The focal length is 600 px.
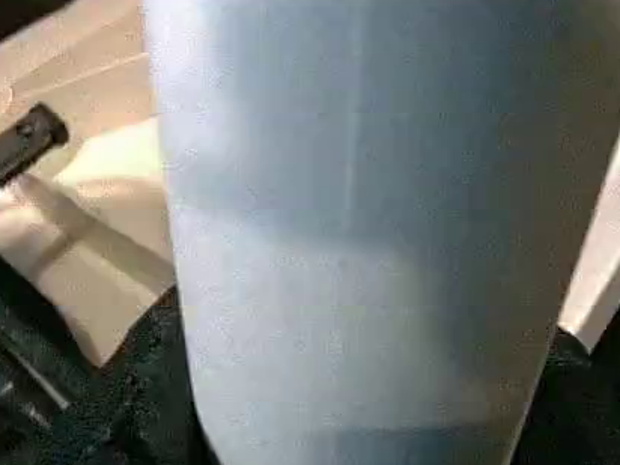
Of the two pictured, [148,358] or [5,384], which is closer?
[148,358]

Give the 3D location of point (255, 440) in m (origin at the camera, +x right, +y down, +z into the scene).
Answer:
(-0.006, 0.023, 0.064)

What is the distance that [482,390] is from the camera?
0.196 ft

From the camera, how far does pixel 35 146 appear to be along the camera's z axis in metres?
0.207

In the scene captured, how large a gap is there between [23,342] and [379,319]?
0.161 metres

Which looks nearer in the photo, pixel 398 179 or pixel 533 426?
pixel 398 179

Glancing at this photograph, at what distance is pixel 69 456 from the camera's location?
0.062 m

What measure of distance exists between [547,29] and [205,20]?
26 mm

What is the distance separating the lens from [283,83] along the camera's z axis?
47mm

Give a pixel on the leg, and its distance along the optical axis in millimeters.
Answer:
[399, 229], 50 millimeters

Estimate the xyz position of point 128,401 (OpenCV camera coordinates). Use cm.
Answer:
(-2.1, 2.0, 6.8)

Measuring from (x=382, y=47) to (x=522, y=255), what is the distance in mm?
23

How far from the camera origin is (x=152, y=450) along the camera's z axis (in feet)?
0.213

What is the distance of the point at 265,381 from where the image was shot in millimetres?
60

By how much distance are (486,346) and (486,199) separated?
0.052ft

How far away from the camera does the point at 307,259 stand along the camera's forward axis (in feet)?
0.173

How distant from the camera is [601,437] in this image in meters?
0.066

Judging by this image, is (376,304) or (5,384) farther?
(5,384)
